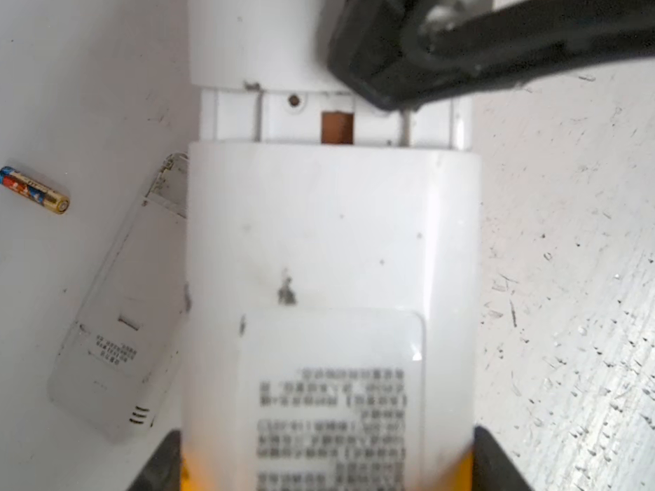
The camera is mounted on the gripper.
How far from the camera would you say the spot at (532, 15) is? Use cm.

Seen from the camera, the spot at (532, 15) lies at a depth of 5.9 centimeters.

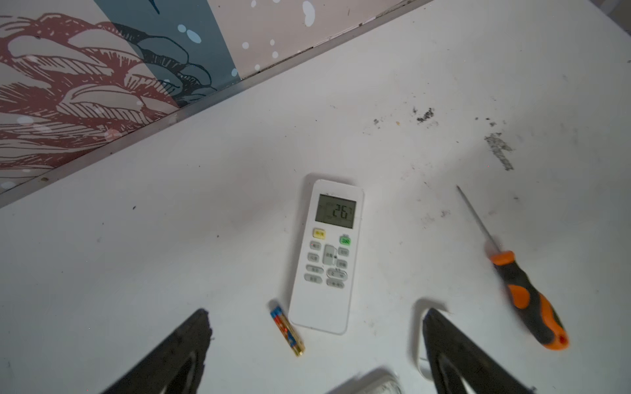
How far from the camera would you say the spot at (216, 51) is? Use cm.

Seen from the camera, the spot at (216, 51) lies at a depth of 26.5 centimeters.

